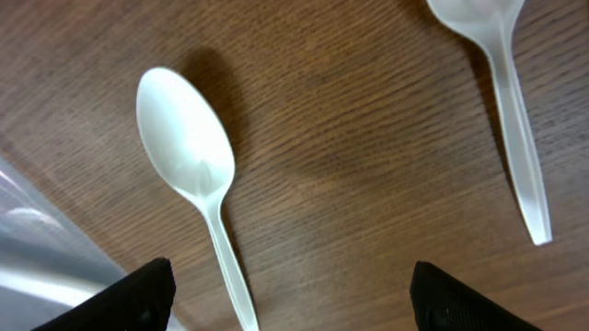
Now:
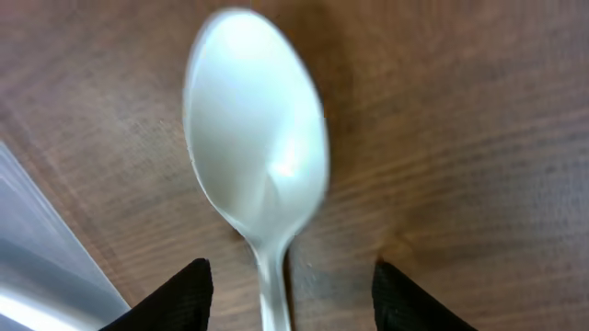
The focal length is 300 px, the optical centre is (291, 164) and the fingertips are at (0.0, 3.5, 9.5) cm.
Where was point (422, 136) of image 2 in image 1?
[292, 121]
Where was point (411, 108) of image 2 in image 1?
[282, 105]
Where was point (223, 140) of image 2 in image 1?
[167, 142]
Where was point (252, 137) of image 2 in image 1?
[185, 138]
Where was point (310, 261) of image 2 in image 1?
[243, 214]
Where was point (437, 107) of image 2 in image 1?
[297, 102]
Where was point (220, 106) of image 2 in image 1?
[161, 121]
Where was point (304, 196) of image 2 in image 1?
[225, 170]
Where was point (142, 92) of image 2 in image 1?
[109, 117]
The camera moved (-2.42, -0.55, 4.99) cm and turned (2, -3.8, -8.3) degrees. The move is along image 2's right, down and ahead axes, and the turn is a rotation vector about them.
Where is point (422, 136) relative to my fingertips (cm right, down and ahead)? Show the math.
Same point in image 1: (292, 121)
Lens distortion: small
With the camera's turn undone = (292, 121) rotated by (-2, 3.8, 8.3) degrees = (317, 134)
Shift in x = 317 - 422 = -105 px
Pixels from centre = 317 - 291 = 26 px
Depth = (focal length * move right - pixels from centre * move ahead) / shift = (300 * (-2.42) - 26 * 4.99) / (-105) = (-726 - 129.74) / (-105) = -855.74 / (-105) = 8.1 cm
Right of the camera = (x - centre x) * depth / focal length = (422 - 291) * 8.1 / 300 = 3.5 cm
Down from the camera = (y - centre y) * depth / focal length = (136 - 164) * 8.1 / 300 = -0.8 cm
From the fingertips = (right, down, depth) - fingertips = (3.5, -0.8, 8.1) - (0.0, 3.5, 9.5) = (3.5, -4.3, -1.4) cm
Between the fingers? no
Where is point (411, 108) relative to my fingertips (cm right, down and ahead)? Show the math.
Same point in image 1: (282, 105)
Lens distortion: small
With the camera's turn undone = (282, 105) rotated by (-2, 3.8, 8.3) degrees = (310, 116)
Shift in x = 310 - 411 = -101 px
Pixels from centre = 310 - 291 = 19 px
Depth = (focal length * move right - pixels from centre * move ahead) / shift = (300 * (-2.42) - 19 * 4.99) / (-101) = (-726 - 94.81) / (-101) = -820.81 / (-101) = 8.1 cm
Right of the camera = (x - centre x) * depth / focal length = (411 - 291) * 8.1 / 300 = 3.2 cm
Down from the camera = (y - centre y) * depth / focal length = (108 - 164) * 8.1 / 300 = -1.5 cm
From the fingertips = (right, down, depth) - fingertips = (3.2, -1.5, 8.1) - (0.0, 3.5, 9.5) = (3.2, -5.0, -1.4) cm
Between the fingers? no
